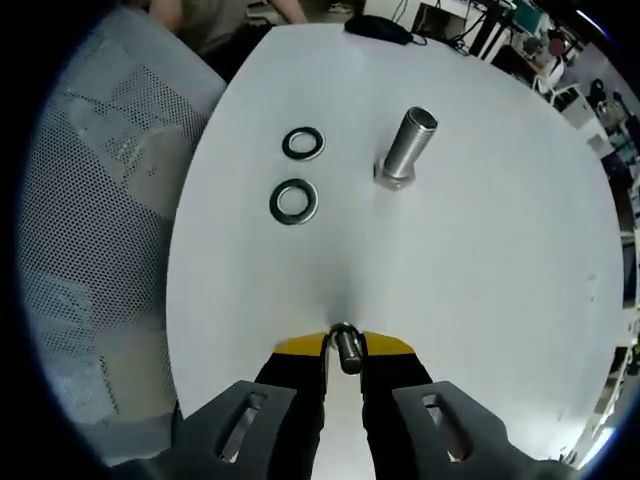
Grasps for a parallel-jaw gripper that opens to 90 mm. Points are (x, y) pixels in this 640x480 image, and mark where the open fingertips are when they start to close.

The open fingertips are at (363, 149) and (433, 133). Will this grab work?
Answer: Yes

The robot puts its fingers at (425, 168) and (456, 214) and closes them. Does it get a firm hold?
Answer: No

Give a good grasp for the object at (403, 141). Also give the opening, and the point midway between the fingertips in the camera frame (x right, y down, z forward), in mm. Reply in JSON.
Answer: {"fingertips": [[385, 134], [429, 157]], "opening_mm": 33, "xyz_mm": [48, -62, 123]}

